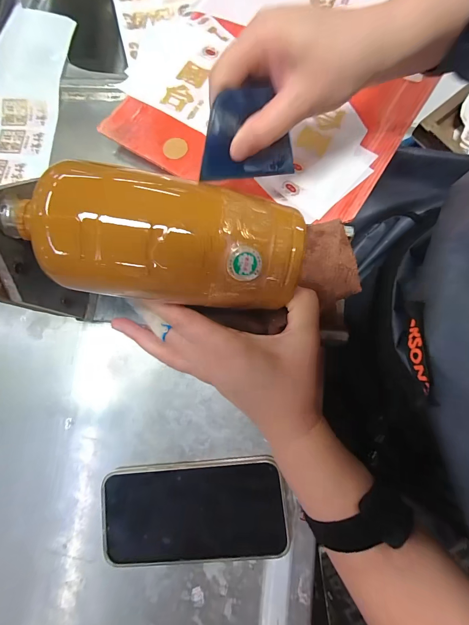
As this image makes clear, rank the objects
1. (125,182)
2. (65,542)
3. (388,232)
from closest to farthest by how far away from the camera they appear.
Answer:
1. (125,182)
2. (65,542)
3. (388,232)

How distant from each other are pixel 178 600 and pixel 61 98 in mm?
532

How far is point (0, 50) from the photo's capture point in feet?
1.219

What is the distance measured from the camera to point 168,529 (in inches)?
9.96

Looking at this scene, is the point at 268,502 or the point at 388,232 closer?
the point at 268,502

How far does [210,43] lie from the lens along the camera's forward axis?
329mm

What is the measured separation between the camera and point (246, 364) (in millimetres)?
209

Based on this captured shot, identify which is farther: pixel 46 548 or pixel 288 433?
pixel 46 548

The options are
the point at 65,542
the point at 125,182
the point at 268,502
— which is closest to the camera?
the point at 125,182

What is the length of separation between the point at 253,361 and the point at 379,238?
0.254 meters

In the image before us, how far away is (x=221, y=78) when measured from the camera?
20.4 centimetres

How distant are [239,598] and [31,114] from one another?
21.40 inches

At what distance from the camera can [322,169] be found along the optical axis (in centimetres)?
29.8

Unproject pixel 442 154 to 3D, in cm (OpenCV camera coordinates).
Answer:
(24.2, -18.4, 34.7)

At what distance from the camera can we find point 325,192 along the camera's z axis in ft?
0.961

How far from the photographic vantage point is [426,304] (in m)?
0.182

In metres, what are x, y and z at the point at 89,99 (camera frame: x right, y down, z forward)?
(-0.171, -0.251, 0.350)

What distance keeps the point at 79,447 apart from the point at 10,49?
48.1 centimetres

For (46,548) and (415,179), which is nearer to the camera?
(46,548)

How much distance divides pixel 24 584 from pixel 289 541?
0.799 feet

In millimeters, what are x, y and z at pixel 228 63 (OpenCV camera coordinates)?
(-4, -166, 198)

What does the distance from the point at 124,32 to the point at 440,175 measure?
449 mm

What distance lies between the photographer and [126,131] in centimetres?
31.3
